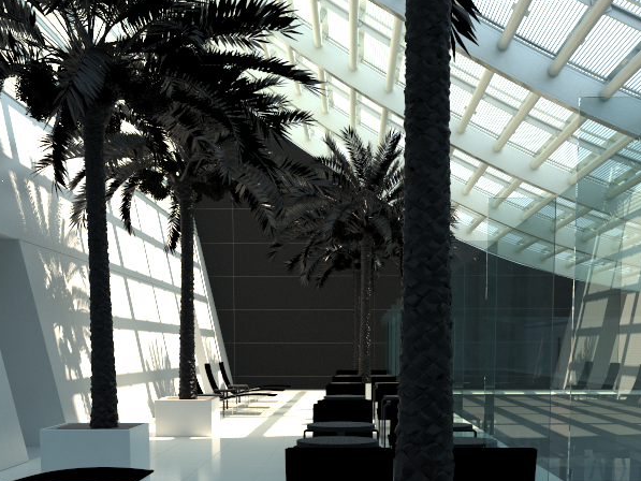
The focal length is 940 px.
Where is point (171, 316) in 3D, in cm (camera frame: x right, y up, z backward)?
(-410, -205, -2596)

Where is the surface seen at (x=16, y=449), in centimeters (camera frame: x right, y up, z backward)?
(-404, -272, -1215)

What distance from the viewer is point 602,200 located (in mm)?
4442

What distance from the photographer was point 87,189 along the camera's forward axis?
1095cm

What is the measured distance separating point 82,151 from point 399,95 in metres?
9.39

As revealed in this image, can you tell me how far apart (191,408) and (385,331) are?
1441 cm

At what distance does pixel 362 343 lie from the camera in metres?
23.7

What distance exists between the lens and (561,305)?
694cm

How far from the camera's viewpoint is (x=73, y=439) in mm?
10056

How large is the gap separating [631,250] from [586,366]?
563 mm

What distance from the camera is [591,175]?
446cm

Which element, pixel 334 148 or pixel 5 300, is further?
pixel 334 148

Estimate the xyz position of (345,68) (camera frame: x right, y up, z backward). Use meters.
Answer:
(0.57, 3.87, -23.25)

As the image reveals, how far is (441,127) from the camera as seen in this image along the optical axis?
198 inches

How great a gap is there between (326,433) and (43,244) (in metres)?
7.34

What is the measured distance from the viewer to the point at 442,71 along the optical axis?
16.7ft

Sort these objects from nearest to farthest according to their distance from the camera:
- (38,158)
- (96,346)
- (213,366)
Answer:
(96,346) → (38,158) → (213,366)

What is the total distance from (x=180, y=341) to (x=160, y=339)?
733 cm

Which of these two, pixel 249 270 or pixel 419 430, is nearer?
pixel 419 430

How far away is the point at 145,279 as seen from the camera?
2375 centimetres

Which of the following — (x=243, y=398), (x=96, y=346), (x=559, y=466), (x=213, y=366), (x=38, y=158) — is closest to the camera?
(x=559, y=466)

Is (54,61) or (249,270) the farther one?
(249,270)

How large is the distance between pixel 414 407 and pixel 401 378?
0.19 meters
